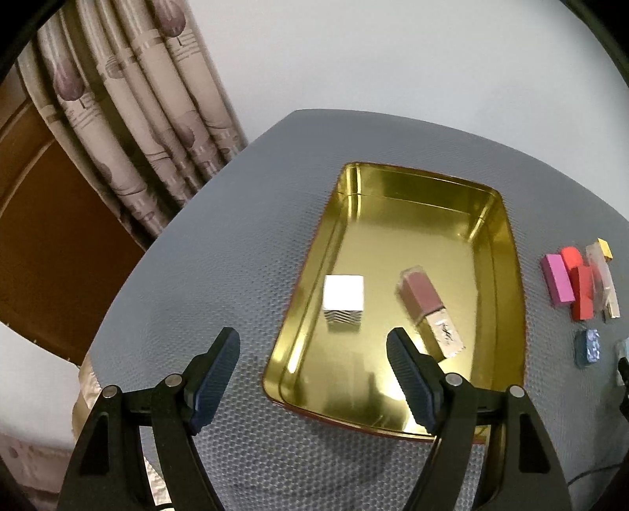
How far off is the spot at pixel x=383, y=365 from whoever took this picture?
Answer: Its depth is about 6 inches.
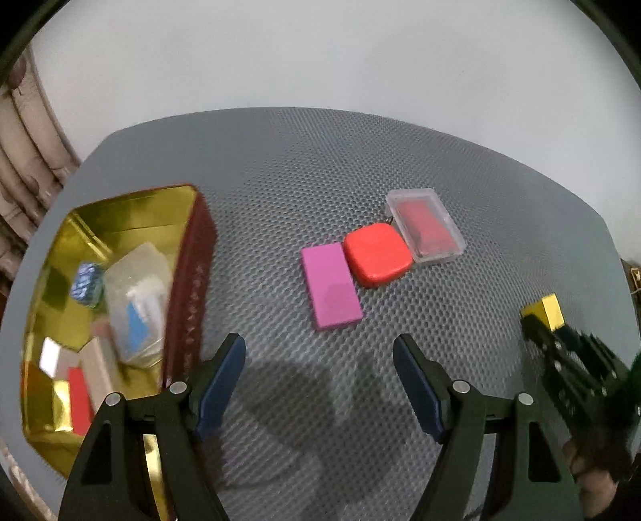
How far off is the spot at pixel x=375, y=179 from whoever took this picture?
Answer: Its depth is about 9 inches.
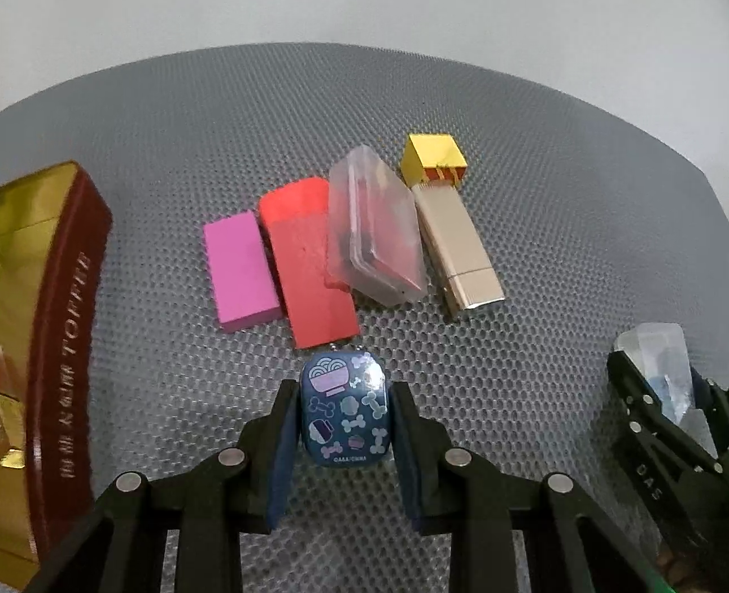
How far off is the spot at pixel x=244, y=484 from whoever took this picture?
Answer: Its depth is about 3 inches.
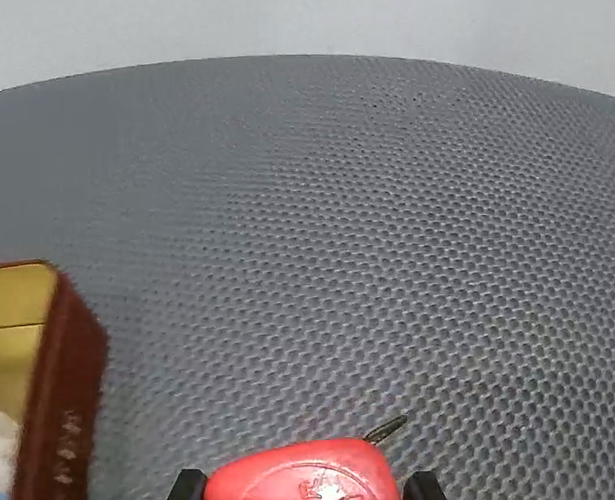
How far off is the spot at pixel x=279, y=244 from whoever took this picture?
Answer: Its depth is about 9 inches.
